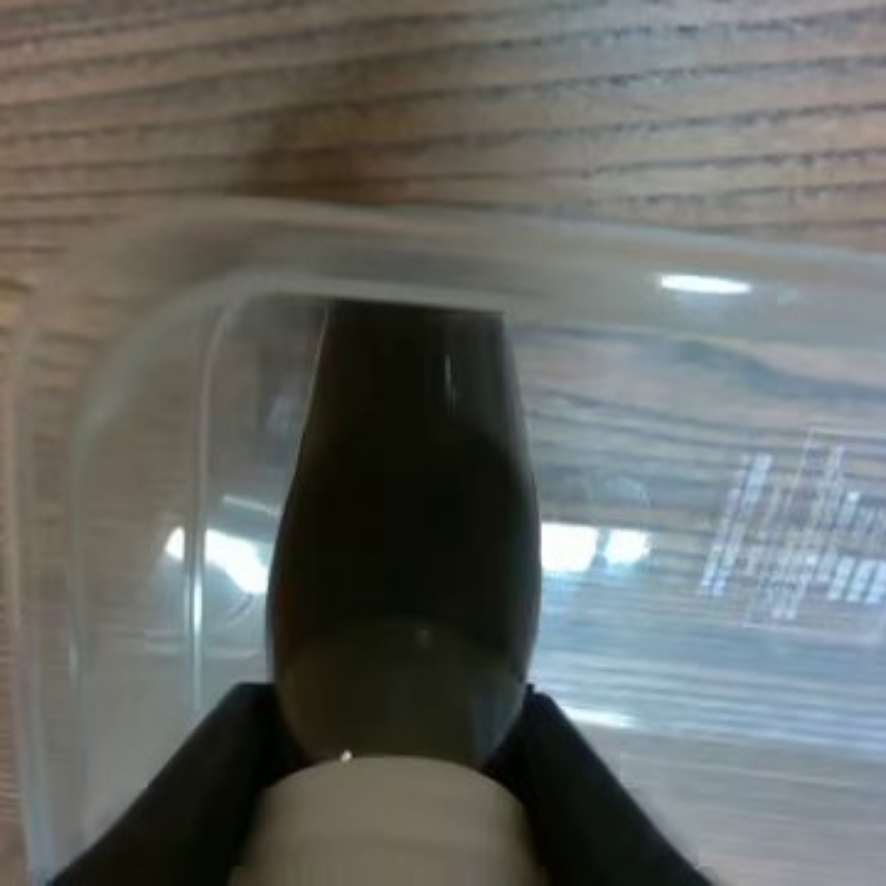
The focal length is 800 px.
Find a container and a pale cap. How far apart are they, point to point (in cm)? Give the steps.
Container: pixel (45, 495), depth ≈ 18.3 cm
Pale cap: pixel (385, 833), depth ≈ 6.4 cm
Gap in the image plane ≈ 8.0 cm
Depth gap = 18.3 - 6.4 = 11.9 cm
Straight-line distance = sqrt(gap in the image plane^2 + depth gap^2) = sqrt(8.0^2 + 11.9^2) = 14.3 cm
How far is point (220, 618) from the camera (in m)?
0.190
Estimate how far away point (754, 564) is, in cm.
17.4
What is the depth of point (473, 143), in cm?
14.7
